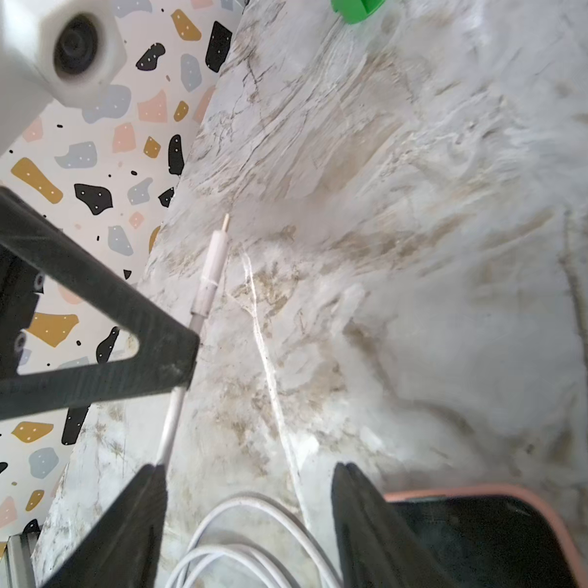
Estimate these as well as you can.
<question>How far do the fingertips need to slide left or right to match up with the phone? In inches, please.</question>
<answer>right: 3 inches</answer>
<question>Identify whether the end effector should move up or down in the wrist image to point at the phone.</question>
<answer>down</answer>
